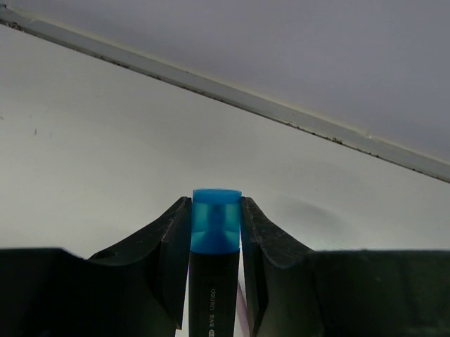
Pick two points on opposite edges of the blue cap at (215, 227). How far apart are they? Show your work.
True size ≈ 3.2 cm
Edges: (214, 253), (217, 189)
Apparent size = √((217 - 214)² + (253 - 189)²) = 64 px
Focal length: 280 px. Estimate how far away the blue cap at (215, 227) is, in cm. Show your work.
Depth = focal length · true size / apparent size = 280 · 3.2 / 64 = 14.0 cm
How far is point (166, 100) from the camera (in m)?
0.386
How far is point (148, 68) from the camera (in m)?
0.411
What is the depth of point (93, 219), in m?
0.325
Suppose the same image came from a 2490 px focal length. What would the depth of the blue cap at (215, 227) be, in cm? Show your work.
Depth = focal length · true size / apparent size = 2490 · 3.2 / 64 = 124.5 cm
